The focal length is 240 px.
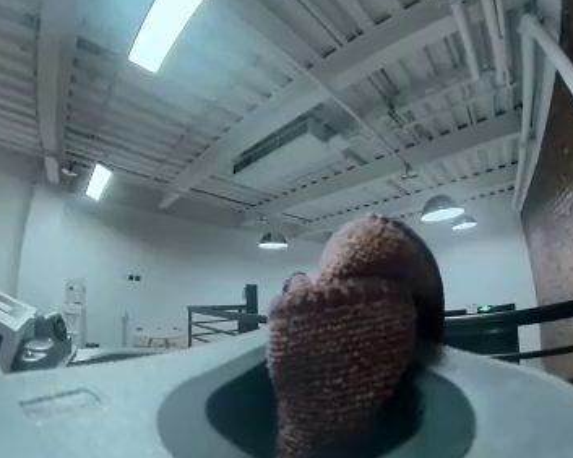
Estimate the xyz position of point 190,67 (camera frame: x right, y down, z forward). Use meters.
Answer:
(-0.874, -1.369, 1.842)

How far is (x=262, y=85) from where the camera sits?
206.3 cm

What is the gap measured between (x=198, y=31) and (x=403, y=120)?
215.2 cm

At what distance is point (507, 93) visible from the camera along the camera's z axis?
1758 millimetres

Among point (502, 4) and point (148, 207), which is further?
point (148, 207)

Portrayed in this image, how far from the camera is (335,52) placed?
5.364 ft

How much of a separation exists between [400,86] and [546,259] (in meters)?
3.498

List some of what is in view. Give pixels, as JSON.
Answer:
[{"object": "cloth", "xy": [346, 320]}]

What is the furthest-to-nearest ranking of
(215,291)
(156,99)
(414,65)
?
(215,291) → (156,99) → (414,65)

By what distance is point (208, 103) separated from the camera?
7.554ft

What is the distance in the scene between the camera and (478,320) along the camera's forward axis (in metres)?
1.016

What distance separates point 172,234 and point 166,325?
1.688 m

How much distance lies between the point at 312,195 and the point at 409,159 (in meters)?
1.751

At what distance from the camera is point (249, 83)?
204.4 cm

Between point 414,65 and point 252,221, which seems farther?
point 252,221

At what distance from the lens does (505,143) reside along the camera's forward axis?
8.705ft

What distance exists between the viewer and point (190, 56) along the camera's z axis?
172.6cm

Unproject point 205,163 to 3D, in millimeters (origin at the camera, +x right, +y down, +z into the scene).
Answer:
(-1060, -828, 3075)
